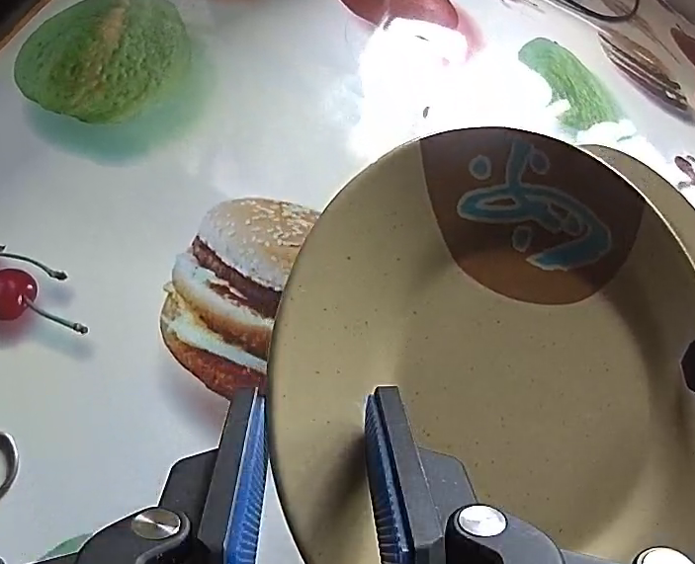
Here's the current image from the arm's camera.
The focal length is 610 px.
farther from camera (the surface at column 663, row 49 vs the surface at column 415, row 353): the surface at column 663, row 49
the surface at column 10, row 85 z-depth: 20.6 cm
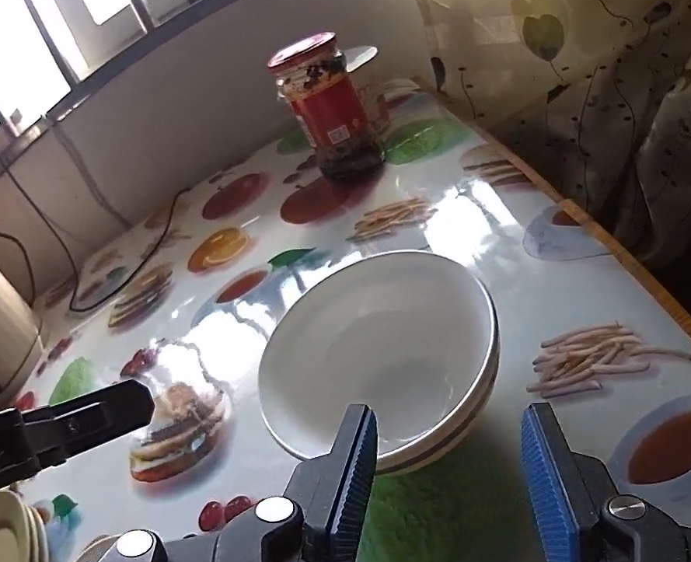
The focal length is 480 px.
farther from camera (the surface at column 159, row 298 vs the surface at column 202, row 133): the surface at column 202, row 133
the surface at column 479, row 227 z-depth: 31.5 cm
